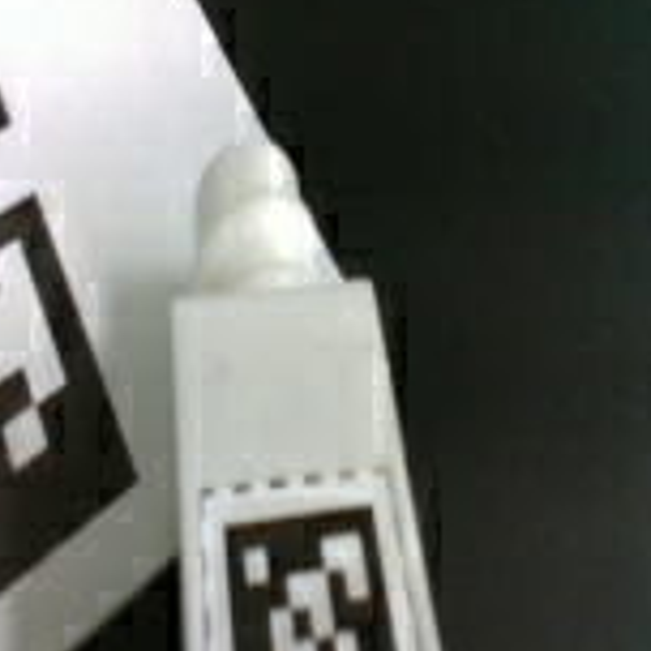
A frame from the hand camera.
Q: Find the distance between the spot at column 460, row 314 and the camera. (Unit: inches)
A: 5.7 inches
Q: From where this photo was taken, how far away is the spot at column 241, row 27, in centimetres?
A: 17.3 centimetres
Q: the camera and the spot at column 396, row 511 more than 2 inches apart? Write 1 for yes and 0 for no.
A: 1
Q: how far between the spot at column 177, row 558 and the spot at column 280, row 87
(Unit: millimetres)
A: 78 millimetres
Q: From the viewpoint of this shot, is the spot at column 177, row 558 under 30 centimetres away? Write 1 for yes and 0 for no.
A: 1
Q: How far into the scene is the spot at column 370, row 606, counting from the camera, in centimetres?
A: 8.2 centimetres
